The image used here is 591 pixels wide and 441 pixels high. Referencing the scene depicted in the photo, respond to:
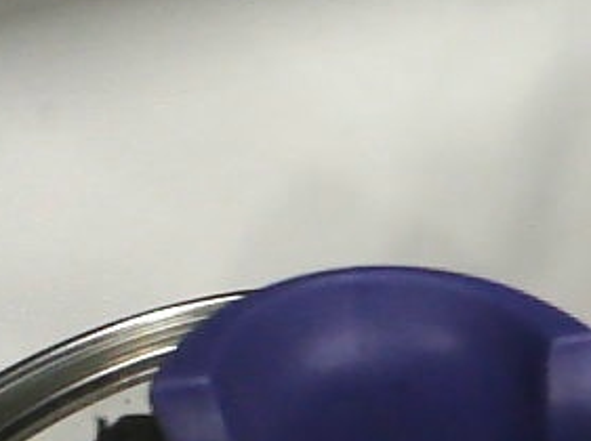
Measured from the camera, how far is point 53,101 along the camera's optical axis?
33.7 centimetres

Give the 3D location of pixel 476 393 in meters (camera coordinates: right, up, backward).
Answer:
(0.023, -0.022, -0.131)

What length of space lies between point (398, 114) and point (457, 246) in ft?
0.231

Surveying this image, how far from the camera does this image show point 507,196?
0.433m

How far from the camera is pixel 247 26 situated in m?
0.354

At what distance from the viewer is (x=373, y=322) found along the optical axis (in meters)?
0.137

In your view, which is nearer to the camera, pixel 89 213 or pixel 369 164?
pixel 89 213

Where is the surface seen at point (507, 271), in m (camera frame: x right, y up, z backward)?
(0.093, -0.023, -0.450)

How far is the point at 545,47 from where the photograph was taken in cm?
41.2

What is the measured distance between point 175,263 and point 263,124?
5.8 centimetres

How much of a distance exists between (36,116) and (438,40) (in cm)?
14.8

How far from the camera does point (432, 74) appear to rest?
394 mm

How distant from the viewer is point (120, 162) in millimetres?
354

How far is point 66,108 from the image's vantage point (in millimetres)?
339

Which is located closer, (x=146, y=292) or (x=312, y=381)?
(x=312, y=381)

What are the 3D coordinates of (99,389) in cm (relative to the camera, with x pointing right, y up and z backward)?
(-3.4, -3.0, -19.1)

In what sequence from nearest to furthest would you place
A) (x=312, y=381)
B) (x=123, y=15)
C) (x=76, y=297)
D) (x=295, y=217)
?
(x=312, y=381)
(x=123, y=15)
(x=76, y=297)
(x=295, y=217)

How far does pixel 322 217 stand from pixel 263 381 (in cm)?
26.9

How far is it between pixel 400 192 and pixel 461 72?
0.053 m

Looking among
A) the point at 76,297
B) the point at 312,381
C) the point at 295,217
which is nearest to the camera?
the point at 312,381

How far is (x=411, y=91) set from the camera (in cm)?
39.3

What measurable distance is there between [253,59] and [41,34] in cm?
7.0

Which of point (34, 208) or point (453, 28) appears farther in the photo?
point (453, 28)
